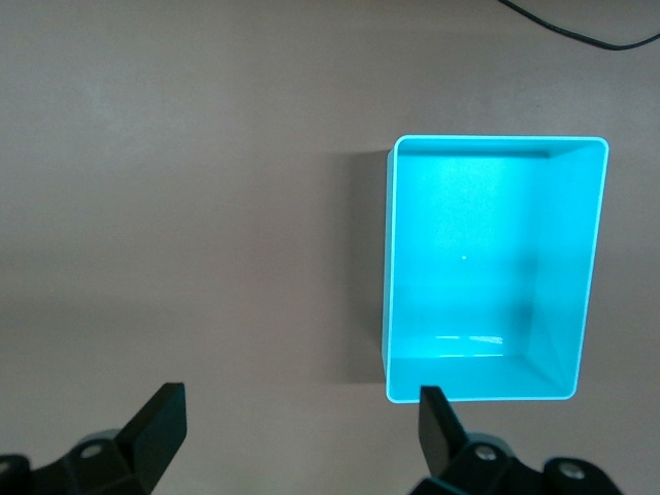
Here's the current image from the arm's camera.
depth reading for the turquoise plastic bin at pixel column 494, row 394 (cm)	49.8
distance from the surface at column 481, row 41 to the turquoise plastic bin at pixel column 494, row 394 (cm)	44.7
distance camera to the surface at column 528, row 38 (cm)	50.5
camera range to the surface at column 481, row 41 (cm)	50.4
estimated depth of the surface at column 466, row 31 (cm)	50.1
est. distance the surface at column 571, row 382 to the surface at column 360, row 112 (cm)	43.6
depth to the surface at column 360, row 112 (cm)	51.7
